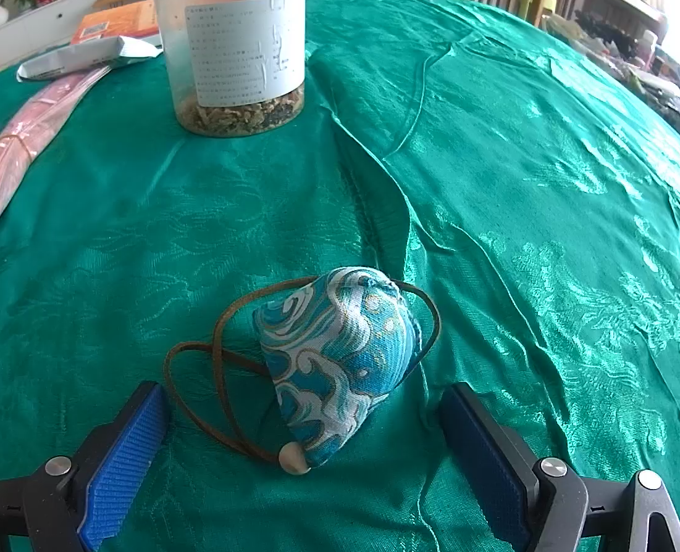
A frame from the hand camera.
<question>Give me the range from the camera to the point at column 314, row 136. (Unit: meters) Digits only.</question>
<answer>0.201</answer>
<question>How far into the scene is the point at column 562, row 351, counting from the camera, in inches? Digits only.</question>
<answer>5.2</answer>
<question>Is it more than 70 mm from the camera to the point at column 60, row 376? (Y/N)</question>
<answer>Y</answer>
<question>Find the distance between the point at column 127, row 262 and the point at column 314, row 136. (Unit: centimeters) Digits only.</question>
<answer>11.9</answer>
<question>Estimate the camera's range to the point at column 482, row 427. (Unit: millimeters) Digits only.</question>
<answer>88</answer>
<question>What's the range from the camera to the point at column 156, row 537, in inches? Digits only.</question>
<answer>3.3</answer>
